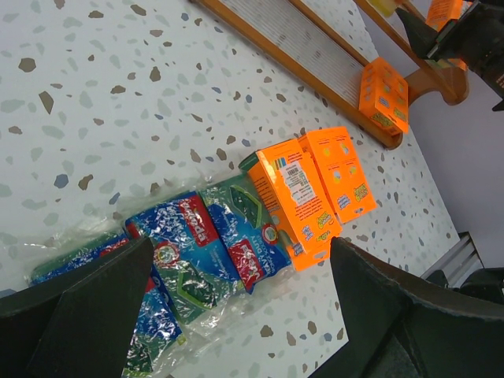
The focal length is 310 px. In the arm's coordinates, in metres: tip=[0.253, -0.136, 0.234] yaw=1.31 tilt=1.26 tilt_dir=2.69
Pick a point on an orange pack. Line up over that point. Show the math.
Orange pack: pixel (282, 172)
Spot straight below the gripper: (139, 279)
Gap right in the image ~ 0.126 m
Gap up in the image ~ 0.120 m
Image right, in the arm's axes = (cos(yaw), sin(yaw)) = (cos(1.31), sin(1.31)) = (0.258, 0.966)
Image up, in the arm's axes = (-sin(yaw), cos(yaw)) = (-0.966, 0.258)
Move = gap right * image right + gap up * image up = 0.126 * (0.258, 0.966) + 0.120 * (-0.966, 0.258) = (-0.083, 0.153) m
Target = tip + move = (0.253, -0.136) + (-0.083, 0.153) = (0.170, 0.017) m
Length of the move = sqrt((-0.083)**2 + 0.153**2) = 0.174 m
Already lined up (within 0.02 m)? 0.174 >= 0.02, so no
